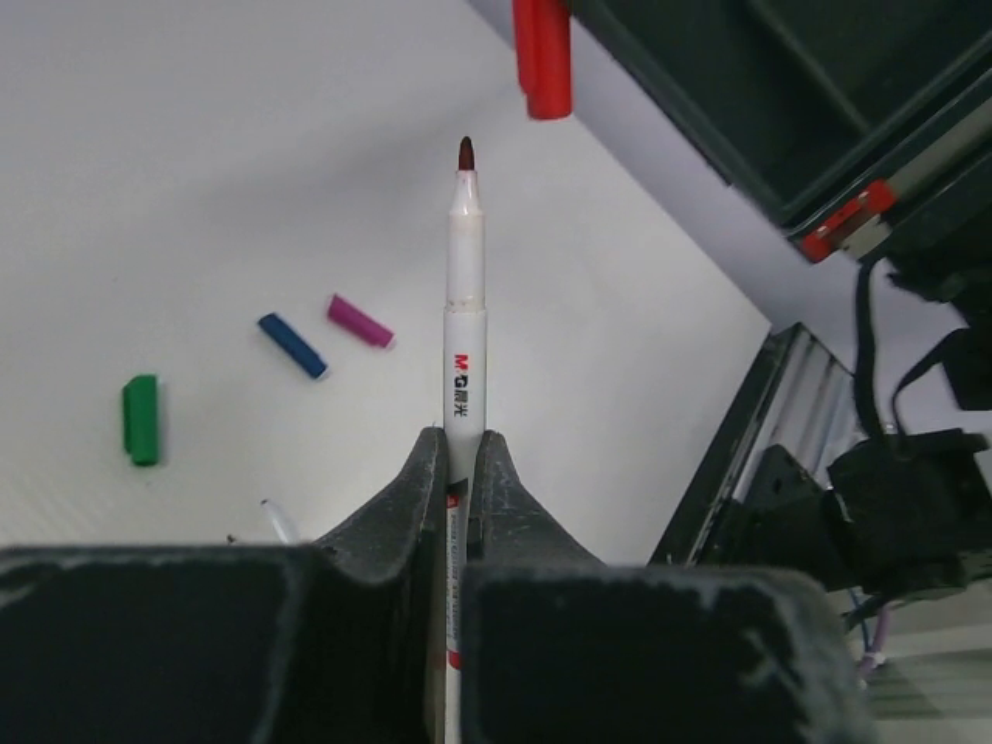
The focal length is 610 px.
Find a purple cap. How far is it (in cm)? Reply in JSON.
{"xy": [343, 313], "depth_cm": 34.7}
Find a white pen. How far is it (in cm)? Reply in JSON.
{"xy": [467, 241], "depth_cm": 12.8}
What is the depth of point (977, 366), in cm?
20.5
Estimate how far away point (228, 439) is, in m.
0.290
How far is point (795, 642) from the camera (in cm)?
3.2
